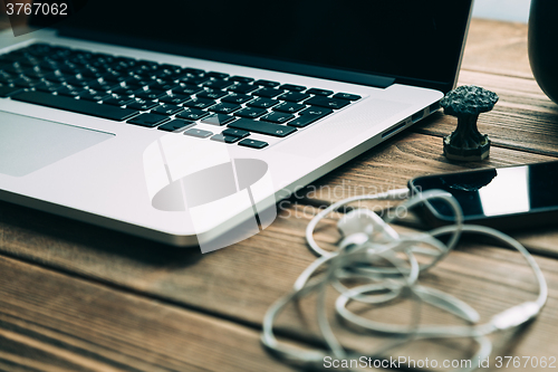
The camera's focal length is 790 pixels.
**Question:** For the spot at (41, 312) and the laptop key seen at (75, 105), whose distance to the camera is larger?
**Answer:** The laptop key seen at (75, 105)

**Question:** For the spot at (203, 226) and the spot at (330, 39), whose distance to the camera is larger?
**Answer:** The spot at (330, 39)

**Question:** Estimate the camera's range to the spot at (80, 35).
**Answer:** 648 mm

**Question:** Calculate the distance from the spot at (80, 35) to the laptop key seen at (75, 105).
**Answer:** 148 mm

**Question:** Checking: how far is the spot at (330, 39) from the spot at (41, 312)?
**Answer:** 274 mm

